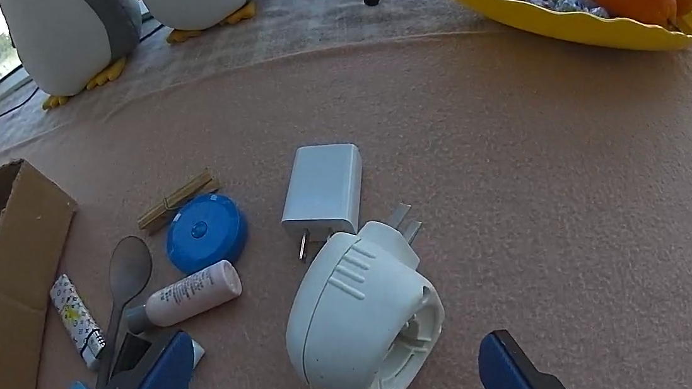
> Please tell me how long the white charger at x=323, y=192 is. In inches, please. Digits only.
2.0
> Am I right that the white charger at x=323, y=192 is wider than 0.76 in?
yep
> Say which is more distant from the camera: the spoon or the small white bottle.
spoon
